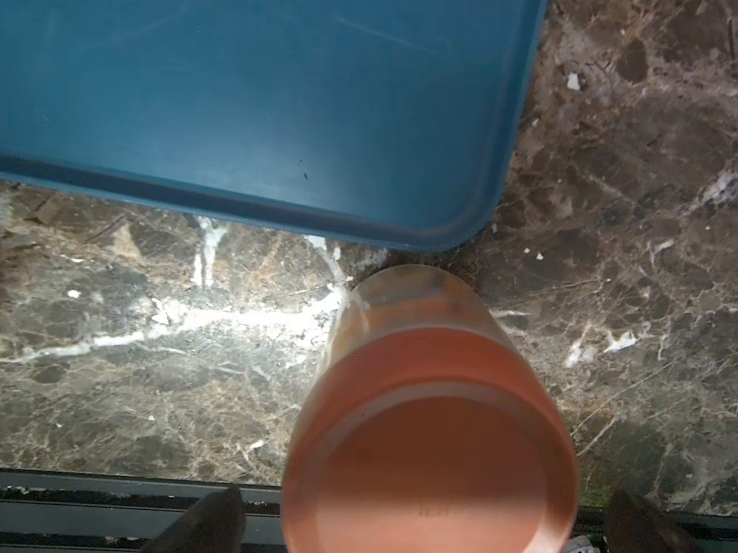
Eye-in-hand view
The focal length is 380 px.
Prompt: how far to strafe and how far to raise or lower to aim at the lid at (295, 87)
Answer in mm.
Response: 56 mm to the left and 89 mm up

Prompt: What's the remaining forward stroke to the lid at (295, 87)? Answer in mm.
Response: about 118 mm

